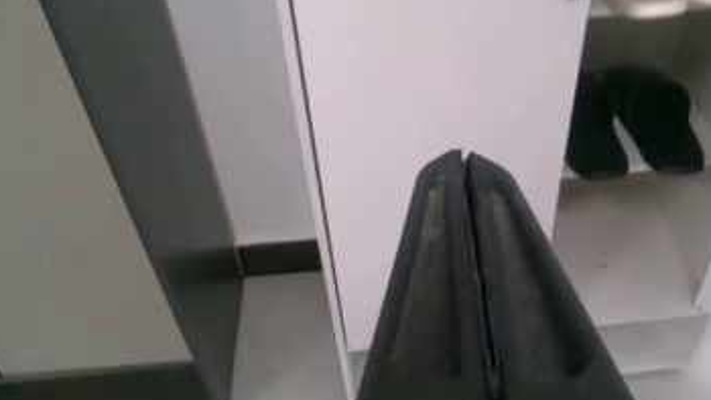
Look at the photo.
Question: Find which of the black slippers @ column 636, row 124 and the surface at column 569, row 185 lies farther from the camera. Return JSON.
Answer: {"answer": "surface at column 569, row 185"}

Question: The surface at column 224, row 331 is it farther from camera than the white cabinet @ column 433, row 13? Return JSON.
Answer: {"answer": true}

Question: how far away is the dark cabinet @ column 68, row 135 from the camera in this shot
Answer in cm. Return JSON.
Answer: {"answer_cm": 64}

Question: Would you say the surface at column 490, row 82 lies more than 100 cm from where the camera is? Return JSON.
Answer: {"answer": false}

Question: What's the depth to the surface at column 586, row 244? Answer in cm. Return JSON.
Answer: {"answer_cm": 95}

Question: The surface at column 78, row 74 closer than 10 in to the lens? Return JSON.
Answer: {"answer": false}

